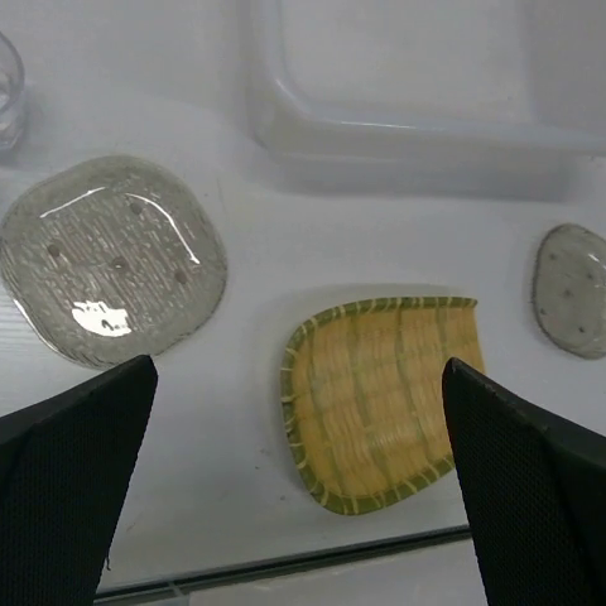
Question: Which side of the frame should the arm head for if it wants to touch the round translucent greyish plate at pixel (111, 258): left or right?
[a] left [b] right
Answer: [a]

Question: If the camera pans right, will the round translucent greyish plate at pixel (111, 258) drift toward the middle of the frame?
[a] no [b] yes
Answer: [a]

